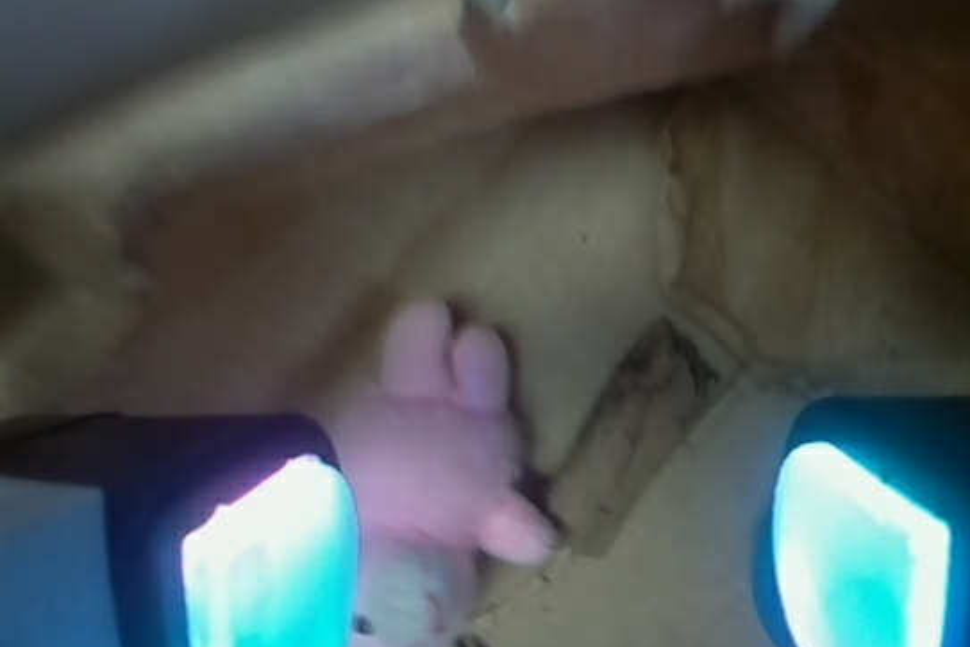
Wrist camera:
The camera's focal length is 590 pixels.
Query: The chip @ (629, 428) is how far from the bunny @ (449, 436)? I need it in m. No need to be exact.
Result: 0.04 m
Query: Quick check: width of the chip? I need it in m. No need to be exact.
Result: 0.02 m
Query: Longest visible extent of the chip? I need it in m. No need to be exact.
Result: 0.05 m
